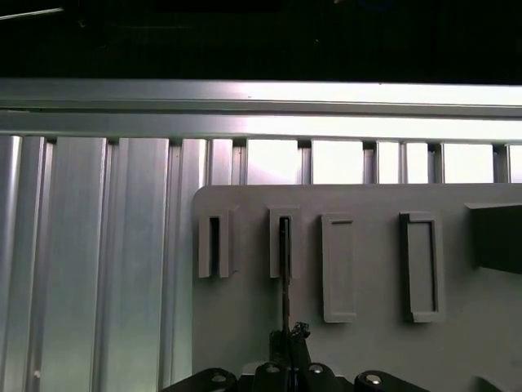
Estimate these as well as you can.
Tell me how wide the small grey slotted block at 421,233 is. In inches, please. 0.8
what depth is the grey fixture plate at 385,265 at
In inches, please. 7.3
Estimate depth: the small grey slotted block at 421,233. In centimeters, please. 17.7
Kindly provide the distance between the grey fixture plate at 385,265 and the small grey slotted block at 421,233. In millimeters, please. 27
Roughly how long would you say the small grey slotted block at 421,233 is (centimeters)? 5.9
